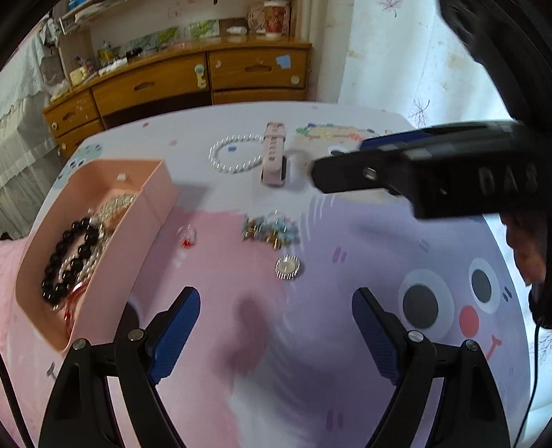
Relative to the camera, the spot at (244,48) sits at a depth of 54.2 centimetres.
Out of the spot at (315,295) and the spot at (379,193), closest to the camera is the spot at (315,295).
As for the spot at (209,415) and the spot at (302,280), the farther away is the spot at (302,280).
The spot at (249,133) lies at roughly 27.7 centimetres from the camera.
